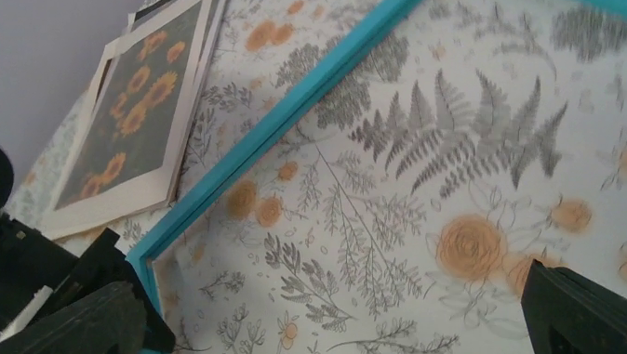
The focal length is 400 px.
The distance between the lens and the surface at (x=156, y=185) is 46.8 cm.
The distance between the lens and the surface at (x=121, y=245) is 47.2 cm.
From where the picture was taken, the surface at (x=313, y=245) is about 30.8 cm away.
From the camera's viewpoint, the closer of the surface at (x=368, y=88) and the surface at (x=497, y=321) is the surface at (x=497, y=321).
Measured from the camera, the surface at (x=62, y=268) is 29.1 cm away.
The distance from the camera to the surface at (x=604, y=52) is 23.5 cm.
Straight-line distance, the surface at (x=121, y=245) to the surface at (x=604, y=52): 49.2 cm.
